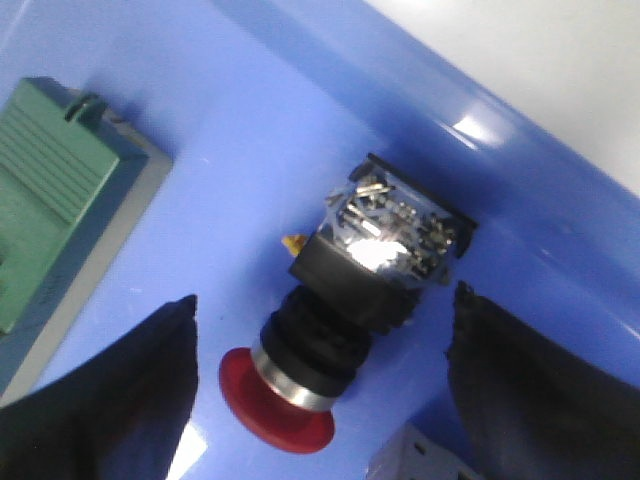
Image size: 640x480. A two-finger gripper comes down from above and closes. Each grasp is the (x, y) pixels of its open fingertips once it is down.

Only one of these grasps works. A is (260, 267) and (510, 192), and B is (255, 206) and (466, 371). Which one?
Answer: B

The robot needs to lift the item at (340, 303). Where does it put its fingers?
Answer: [[280, 237], [429, 346]]

